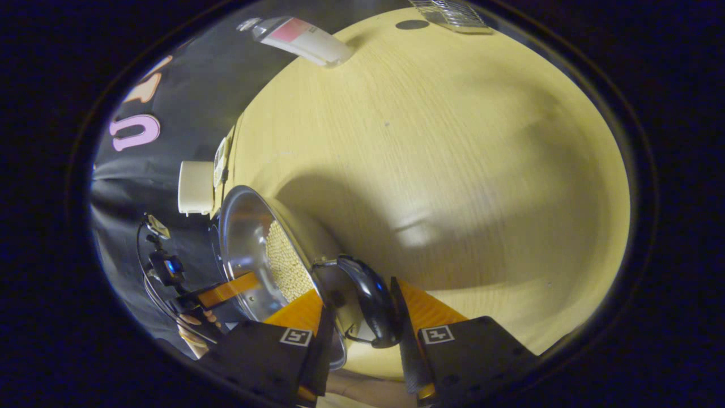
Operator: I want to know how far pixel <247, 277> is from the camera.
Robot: About 25.6 centimeters.
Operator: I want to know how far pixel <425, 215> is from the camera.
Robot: About 14.7 centimeters.
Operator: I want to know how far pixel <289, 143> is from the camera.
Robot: About 25.2 centimeters.
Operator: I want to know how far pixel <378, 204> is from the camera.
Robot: About 17.2 centimeters.
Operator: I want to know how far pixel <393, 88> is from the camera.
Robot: About 15.5 centimeters.
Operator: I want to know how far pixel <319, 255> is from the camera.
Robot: About 13.3 centimeters.
